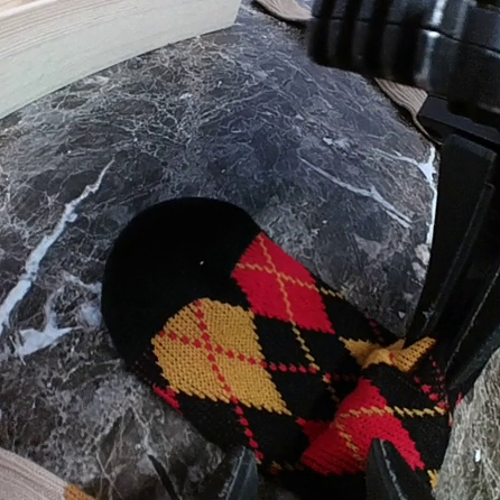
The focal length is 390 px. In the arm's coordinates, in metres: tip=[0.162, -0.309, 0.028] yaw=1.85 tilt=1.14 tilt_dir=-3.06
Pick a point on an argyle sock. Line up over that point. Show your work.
Argyle sock: pixel (239, 336)
Going straight down, the gripper lands at: (295, 467)
Offset right in the picture ≈ -0.020 m
Offset up in the picture ≈ 0.039 m
Picture right, in the arm's axes = (cos(yaw), sin(yaw)) = (cos(1.85), sin(1.85)) = (-0.276, 0.961)
Picture up, in the arm's axes = (-sin(yaw), cos(yaw)) = (-0.961, -0.276)
Move = offset right · picture right + offset up · picture up = -0.020 · (-0.276, 0.961) + 0.039 · (-0.961, -0.276) = (-0.032, -0.030) m
Target = tip + move = (0.162, -0.309) + (-0.032, -0.030) = (0.130, -0.339) m
Length of the move = √((-0.032)² + (-0.030)²) = 0.044 m
Lined up before moving (within 0.02 m)? 0.044 ≥ 0.02, so no
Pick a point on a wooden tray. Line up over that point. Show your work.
Wooden tray: pixel (27, 42)
Going straight down, the gripper lands at: (295, 467)
Offset right in the picture ≈ -0.147 m
Offset up in the picture ≈ 0.142 m
Picture right, in the arm's axes = (cos(yaw), sin(yaw)) = (cos(1.85), sin(1.85)) = (-0.276, 0.961)
Picture up, in the arm's axes = (-sin(yaw), cos(yaw)) = (-0.961, -0.276)
Move = offset right · picture right + offset up · picture up = -0.147 · (-0.276, 0.961) + 0.142 · (-0.961, -0.276) = (-0.096, -0.180) m
Target = tip + move = (0.162, -0.309) + (-0.096, -0.180) = (0.066, -0.489) m
Length of the move = √((-0.096)² + (-0.180)²) = 0.204 m
Lined up before moving (within 0.02 m)? 0.204 ≥ 0.02, so no
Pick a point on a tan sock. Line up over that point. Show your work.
Tan sock: pixel (276, 2)
Going straight down, the gripper lands at: (295, 467)
Offset right in the picture ≈ -0.029 m
Offset up in the picture ≈ 0.405 m
Picture right, in the arm's axes = (cos(yaw), sin(yaw)) = (cos(1.85), sin(1.85)) = (-0.276, 0.961)
Picture up, in the arm's axes = (-sin(yaw), cos(yaw)) = (-0.961, -0.276)
Move = offset right · picture right + offset up · picture up = -0.029 · (-0.276, 0.961) + 0.405 · (-0.961, -0.276) = (-0.381, -0.140) m
Target = tip + move = (0.162, -0.309) + (-0.381, -0.140) = (-0.219, -0.449) m
Length of the move = √((-0.381)² + (-0.140)²) = 0.406 m
Lined up before moving (within 0.02 m)? 0.406 ≥ 0.02, so no
